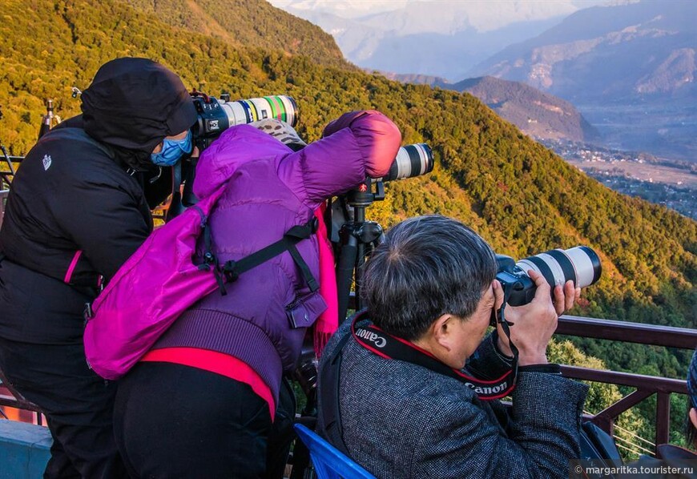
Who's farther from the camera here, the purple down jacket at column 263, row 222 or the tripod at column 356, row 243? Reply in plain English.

The tripod is the farther one.

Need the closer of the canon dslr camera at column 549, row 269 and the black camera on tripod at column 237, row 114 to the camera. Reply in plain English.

Looks like the canon dslr camera.

